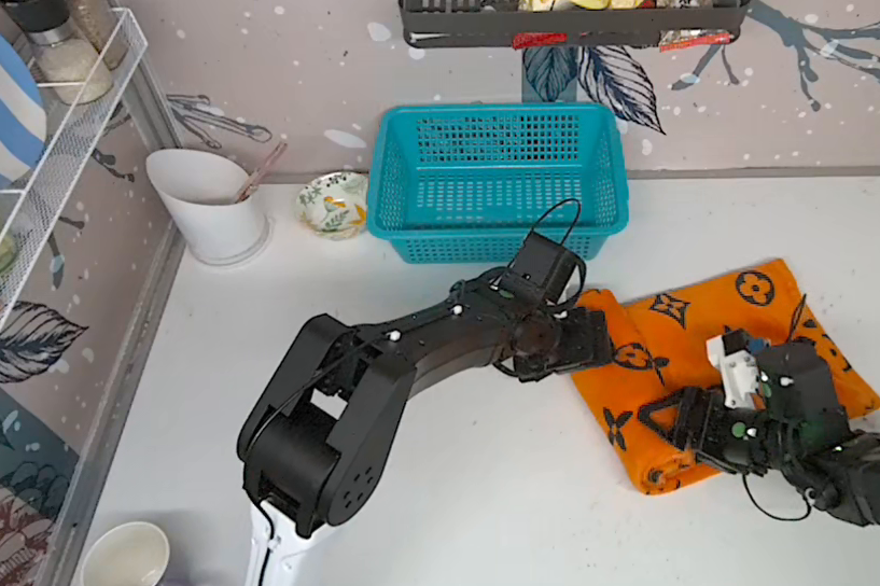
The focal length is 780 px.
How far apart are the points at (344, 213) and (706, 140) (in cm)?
57.8
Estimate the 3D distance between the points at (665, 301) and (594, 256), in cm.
12.6
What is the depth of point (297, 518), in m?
0.56
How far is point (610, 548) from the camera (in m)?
0.87
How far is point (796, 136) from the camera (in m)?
1.25
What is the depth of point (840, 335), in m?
1.05
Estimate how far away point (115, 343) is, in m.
1.11
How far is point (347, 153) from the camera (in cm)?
125.6
